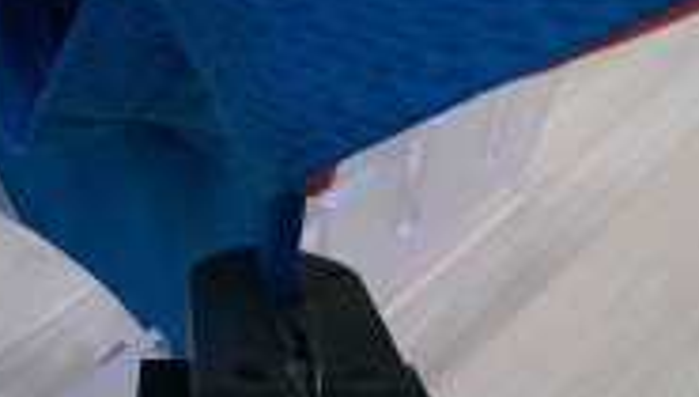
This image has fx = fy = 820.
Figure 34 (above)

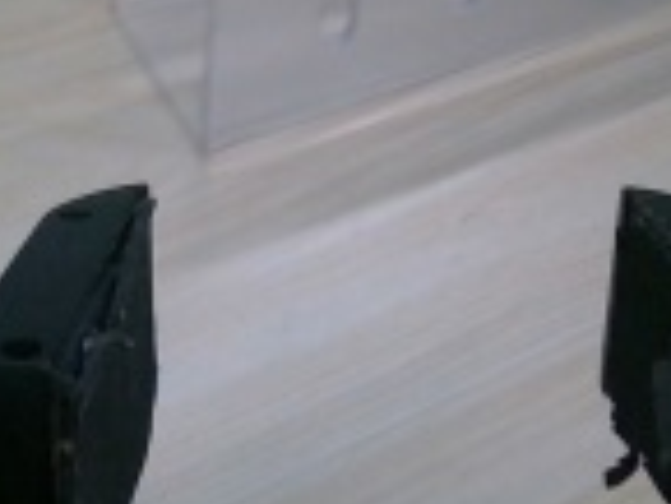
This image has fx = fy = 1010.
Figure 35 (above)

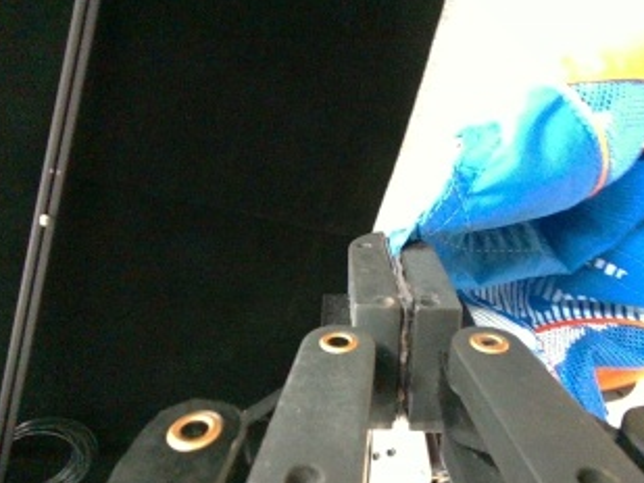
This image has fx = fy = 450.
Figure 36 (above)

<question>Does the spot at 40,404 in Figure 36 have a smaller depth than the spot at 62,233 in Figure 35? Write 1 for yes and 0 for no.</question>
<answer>0</answer>
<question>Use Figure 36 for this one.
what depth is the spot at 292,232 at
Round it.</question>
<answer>About 48 inches</answer>
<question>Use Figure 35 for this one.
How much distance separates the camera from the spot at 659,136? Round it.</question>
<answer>About 11 inches</answer>
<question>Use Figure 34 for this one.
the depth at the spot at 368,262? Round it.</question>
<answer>About 9 inches</answer>
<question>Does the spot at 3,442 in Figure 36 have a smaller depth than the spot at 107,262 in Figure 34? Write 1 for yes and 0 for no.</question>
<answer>0</answer>
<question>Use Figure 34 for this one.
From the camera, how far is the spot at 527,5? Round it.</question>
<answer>About 3 inches</answer>
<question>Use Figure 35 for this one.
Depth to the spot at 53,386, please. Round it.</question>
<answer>About 3 inches</answer>
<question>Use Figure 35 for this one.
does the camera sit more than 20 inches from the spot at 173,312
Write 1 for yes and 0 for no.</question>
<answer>0</answer>
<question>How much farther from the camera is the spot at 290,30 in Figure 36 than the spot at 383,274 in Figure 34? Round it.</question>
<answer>31 inches</answer>
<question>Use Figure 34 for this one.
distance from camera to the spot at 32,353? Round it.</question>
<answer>About 9 inches</answer>
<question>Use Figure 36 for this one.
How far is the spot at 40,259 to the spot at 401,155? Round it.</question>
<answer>About 35 inches</answer>
